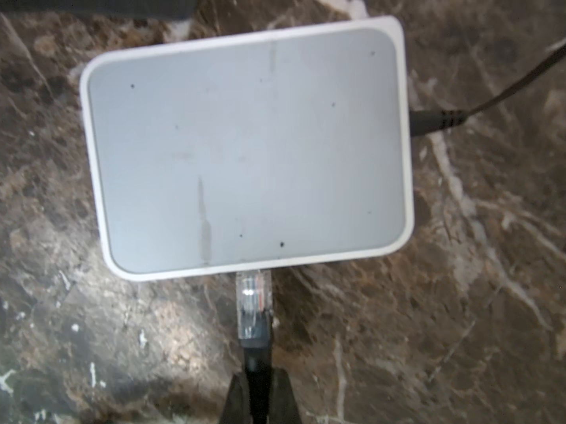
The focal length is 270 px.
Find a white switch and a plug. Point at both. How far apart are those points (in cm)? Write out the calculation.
White switch: pixel (246, 152), depth ≈ 9.0 cm
Plug: pixel (253, 303), depth ≈ 9.1 cm
Difference in the image plane ≈ 4.8 cm
Depth difference = 9.1 - 9.0 = 0.1 cm
Distance = √(difference in the image plane² + depth difference²) = √(4.8² + 0.1²) = 4.8 cm
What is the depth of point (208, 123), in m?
0.091
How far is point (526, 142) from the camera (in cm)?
10.5
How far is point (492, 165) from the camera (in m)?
0.106
